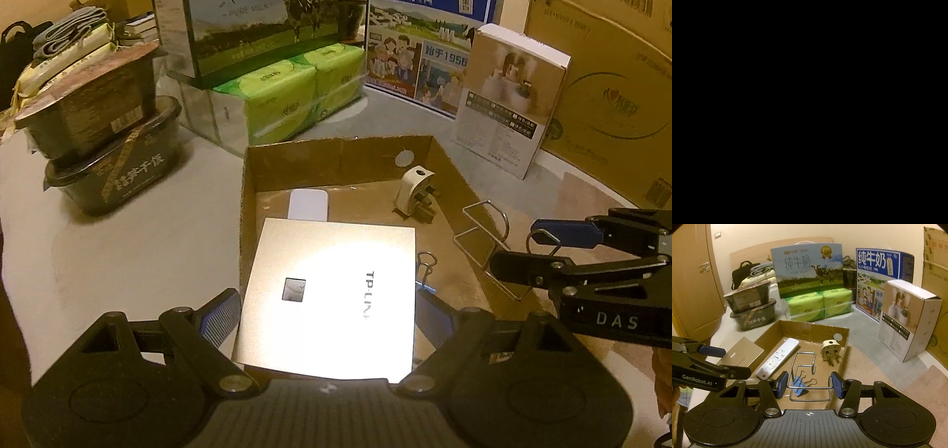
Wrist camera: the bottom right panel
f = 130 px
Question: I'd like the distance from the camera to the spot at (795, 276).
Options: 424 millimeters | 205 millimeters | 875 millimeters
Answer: 424 millimeters

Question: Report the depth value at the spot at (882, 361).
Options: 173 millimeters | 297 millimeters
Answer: 297 millimeters

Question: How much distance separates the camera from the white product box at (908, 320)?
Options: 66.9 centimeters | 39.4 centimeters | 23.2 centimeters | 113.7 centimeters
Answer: 23.2 centimeters

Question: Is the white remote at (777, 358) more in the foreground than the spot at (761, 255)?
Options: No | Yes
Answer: Yes

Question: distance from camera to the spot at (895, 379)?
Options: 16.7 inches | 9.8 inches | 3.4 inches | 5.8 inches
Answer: 9.8 inches

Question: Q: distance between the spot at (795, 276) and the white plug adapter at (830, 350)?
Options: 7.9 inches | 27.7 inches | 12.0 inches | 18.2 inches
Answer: 12.0 inches

